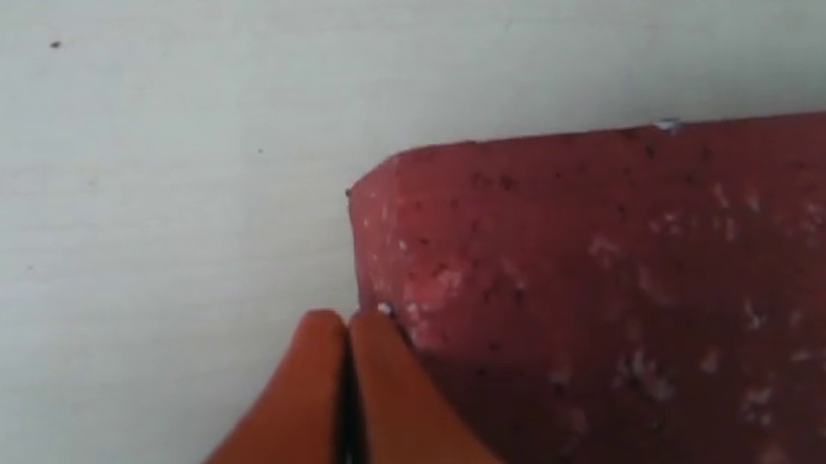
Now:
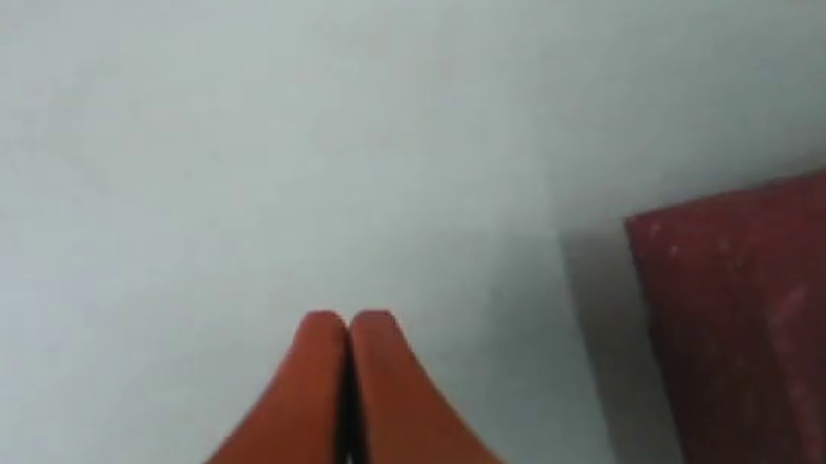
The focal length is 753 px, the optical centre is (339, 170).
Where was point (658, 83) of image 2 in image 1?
out of view
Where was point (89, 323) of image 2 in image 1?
[251, 165]
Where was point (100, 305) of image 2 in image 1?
[264, 146]
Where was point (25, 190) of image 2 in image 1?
[194, 8]
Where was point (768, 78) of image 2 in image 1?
out of view
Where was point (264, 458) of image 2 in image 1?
on the gripper
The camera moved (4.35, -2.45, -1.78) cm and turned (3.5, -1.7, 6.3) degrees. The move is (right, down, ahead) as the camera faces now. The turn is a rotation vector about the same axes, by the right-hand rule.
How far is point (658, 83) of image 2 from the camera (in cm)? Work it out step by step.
Same point in image 1: out of view, so can't triangulate
Estimated depth ≈ 19.4 cm
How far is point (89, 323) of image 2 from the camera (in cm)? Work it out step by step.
Same point in image 1: (251, 165)
Lens distortion: small
Corrected for the turn = (251, 165) rotated by (-3.5, 1.7, -6.3) degrees = (276, 219)
Disparity in x = 276 − 89 = 187 px
Pixels from centre = 276 − 339 = -63 px
Depth = (focal length × move right − pixels from centre × move ahead) ÷ disparity = (753 × 4.35 − (-63) × (-1.78)) ÷ 187 = (3275.55 − 112.14) ÷ 187 = 3163.41 ÷ 187 = 16.9 cm
